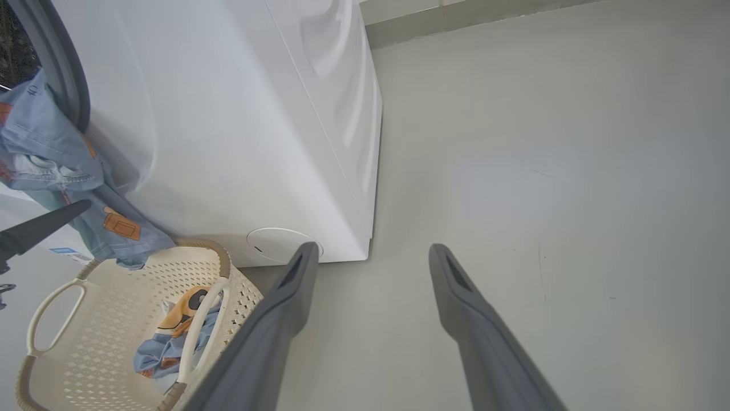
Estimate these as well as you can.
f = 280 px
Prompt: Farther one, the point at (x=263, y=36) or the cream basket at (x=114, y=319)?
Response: cream basket at (x=114, y=319)

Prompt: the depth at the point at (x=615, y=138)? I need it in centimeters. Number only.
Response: 43.8

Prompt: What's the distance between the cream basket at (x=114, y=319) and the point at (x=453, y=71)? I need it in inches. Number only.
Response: 32.7

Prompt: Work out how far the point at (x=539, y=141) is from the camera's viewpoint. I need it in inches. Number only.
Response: 18.8

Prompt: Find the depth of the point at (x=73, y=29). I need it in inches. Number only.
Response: 7.4

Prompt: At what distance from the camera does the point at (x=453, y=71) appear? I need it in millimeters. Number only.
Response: 672

